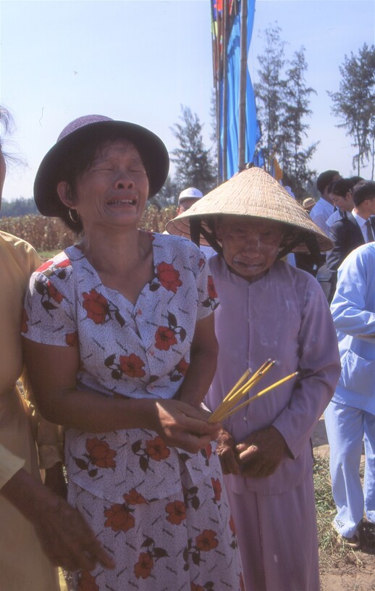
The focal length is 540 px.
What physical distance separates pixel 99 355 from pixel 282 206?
997 mm

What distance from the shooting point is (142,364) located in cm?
162

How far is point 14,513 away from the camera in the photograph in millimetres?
1614

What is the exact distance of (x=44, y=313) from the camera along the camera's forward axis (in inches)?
62.2

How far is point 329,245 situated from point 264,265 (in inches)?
15.6

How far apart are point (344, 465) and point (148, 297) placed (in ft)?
7.92

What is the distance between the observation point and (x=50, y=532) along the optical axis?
1.48 meters

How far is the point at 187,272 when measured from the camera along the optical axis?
182cm

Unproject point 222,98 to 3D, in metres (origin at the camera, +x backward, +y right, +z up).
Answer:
(-7.39, 0.48, 2.67)

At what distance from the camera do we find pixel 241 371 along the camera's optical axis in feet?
7.13

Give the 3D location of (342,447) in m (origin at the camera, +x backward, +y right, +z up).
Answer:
(-3.52, 1.00, -0.99)

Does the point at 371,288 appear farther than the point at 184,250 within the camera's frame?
Yes

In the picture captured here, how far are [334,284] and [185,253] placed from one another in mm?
4378

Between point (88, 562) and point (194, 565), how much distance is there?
15.8 inches

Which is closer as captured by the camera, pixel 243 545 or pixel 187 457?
pixel 187 457

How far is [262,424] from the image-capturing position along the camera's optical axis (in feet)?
7.06

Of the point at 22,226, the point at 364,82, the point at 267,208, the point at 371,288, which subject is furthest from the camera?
the point at 364,82

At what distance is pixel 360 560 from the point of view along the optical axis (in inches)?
132

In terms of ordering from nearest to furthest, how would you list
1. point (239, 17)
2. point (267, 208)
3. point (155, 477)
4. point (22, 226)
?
point (155, 477), point (267, 208), point (239, 17), point (22, 226)

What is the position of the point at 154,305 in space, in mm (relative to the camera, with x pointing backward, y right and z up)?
(-1698, -103, -30)

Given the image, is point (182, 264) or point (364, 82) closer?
point (182, 264)

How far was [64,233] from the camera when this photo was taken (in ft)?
88.1

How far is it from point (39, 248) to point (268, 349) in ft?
87.0
